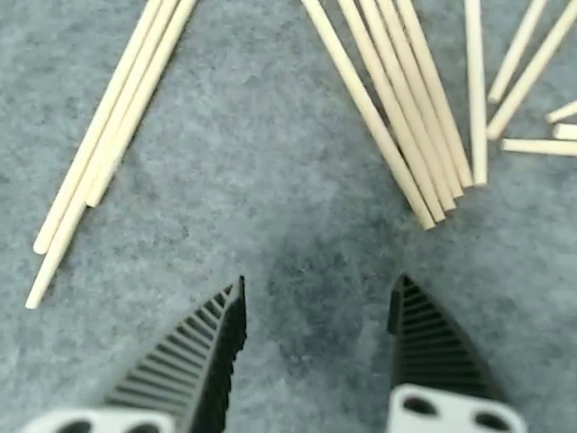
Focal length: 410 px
What depth does the camera see the spot at (485, 239) at? A rough figure will do.
Answer: Around 0.15 m
What is the depth value of the spot at (20, 391)? A rough figure will do.
Answer: Around 0.15 m
Tell me how far into the scene the spot at (318, 356) sits, measured from the camera. A rough figure will do.
Answer: Around 0.15 m
Where along the depth axis is the spot at (492, 130), counting from the camera? A rough figure will do.
Answer: Around 0.15 m
What's the distance from my viewpoint to the spot at (343, 290)? A rough figure will do.
Answer: Around 0.15 m
